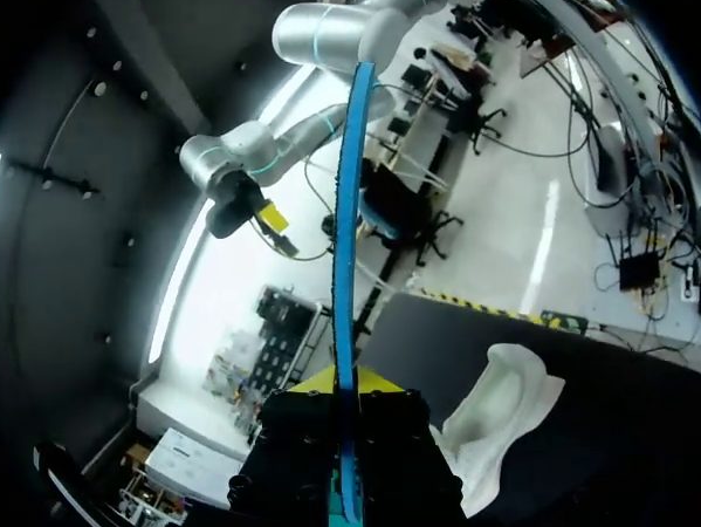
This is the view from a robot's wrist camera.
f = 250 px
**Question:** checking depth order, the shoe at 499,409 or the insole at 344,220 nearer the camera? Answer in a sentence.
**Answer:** Of the shoe at 499,409 and the insole at 344,220, the camera is closer to the insole.

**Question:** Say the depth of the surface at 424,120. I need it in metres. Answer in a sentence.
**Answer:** Along the camera's viewing axis, the surface at 424,120 is 3.381 metres out.

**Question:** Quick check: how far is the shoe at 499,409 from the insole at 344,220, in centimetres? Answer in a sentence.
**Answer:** Going straight from the shoe at 499,409 to the insole at 344,220 covers 27.8 centimetres.

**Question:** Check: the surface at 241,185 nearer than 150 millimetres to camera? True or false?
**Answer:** False.

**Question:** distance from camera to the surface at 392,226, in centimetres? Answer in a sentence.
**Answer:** The distance between the lens and the surface at 392,226 is 215.2 centimetres.

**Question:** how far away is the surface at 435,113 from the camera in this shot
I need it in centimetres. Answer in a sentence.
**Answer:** From the viewpoint of this photo, the surface at 435,113 is 340.4 centimetres away.

